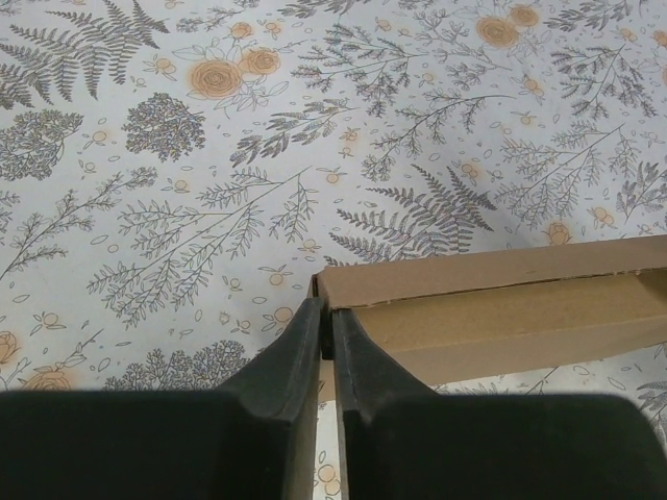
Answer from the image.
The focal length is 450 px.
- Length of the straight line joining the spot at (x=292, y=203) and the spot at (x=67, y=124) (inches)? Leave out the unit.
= 6.8
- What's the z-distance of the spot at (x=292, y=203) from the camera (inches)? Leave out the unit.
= 12.5
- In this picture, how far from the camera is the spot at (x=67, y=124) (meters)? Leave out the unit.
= 0.323
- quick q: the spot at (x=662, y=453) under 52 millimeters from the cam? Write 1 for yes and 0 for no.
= 1
